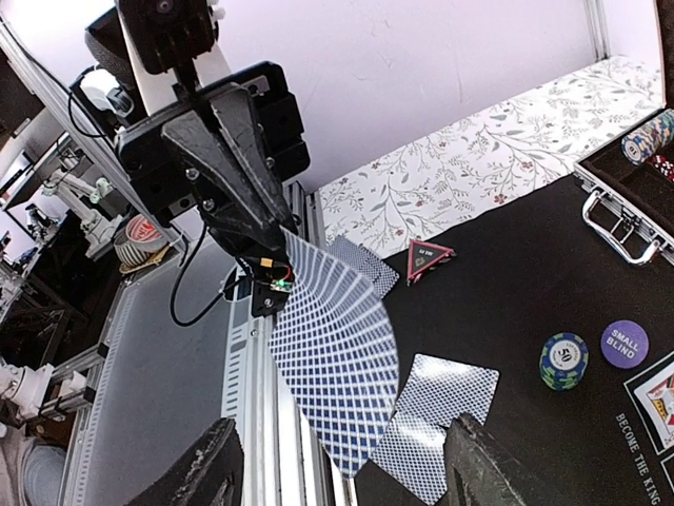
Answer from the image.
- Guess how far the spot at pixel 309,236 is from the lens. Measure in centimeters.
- I'd say 59.0 centimeters.
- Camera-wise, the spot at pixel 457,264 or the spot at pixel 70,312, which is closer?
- Closer: the spot at pixel 457,264
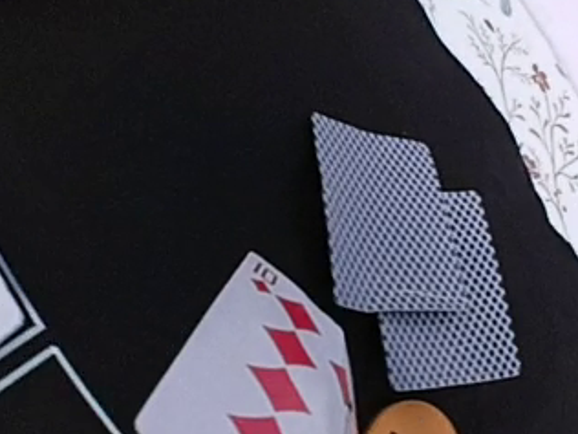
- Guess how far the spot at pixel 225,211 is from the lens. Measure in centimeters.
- I'd say 22.3 centimeters.
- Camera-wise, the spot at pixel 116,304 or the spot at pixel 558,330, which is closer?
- Closer: the spot at pixel 116,304
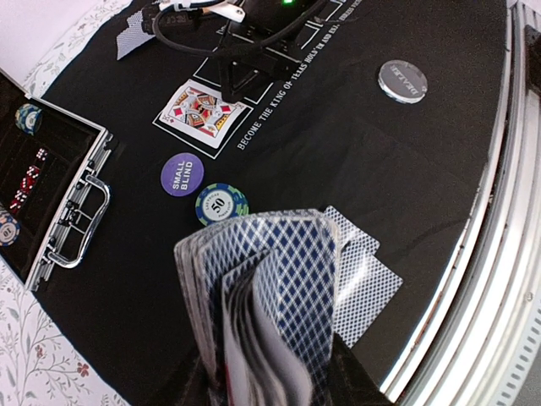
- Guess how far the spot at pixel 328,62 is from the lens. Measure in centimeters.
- I'd say 31.1 centimeters.
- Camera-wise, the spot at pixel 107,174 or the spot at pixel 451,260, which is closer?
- Closer: the spot at pixel 451,260
